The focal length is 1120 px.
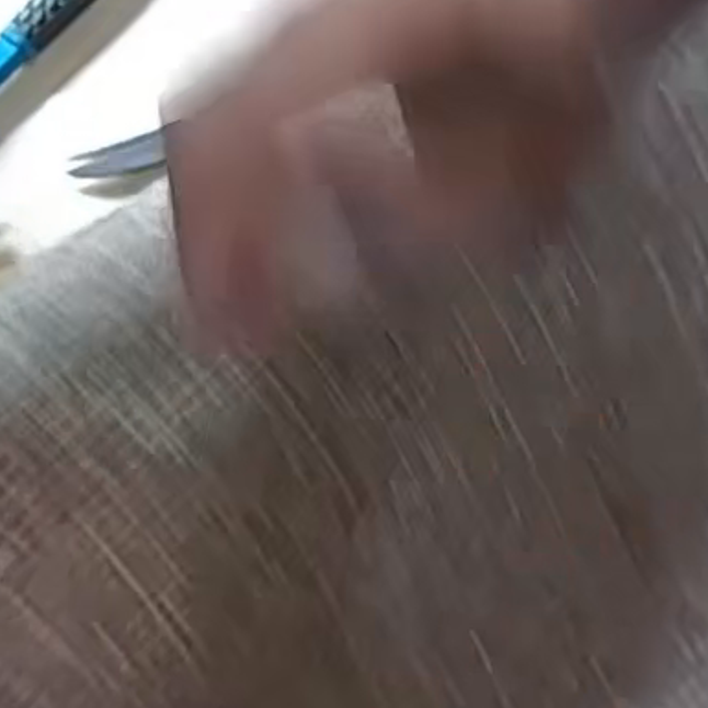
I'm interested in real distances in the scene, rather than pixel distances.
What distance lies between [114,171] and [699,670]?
369 millimetres

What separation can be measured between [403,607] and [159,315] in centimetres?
13.4

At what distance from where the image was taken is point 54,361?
1.067 feet

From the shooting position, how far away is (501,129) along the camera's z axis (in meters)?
0.244

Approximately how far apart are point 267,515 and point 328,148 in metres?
0.158

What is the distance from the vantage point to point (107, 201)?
0.592m

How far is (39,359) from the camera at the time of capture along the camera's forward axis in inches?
12.78

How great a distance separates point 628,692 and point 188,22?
1.362ft

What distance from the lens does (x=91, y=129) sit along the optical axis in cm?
59.7

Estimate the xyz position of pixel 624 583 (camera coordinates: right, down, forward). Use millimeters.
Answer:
(92, 77, 408)

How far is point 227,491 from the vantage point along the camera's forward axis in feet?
1.156

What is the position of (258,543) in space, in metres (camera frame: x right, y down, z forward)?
(-0.031, 0.059, 0.363)

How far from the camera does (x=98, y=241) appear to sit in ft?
1.116

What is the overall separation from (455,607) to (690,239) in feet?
0.495

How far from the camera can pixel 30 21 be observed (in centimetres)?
60.2

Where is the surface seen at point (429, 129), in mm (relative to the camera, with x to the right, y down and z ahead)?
(16, -49, 241)

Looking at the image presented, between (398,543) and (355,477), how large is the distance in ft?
0.096

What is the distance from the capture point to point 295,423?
14.07 inches
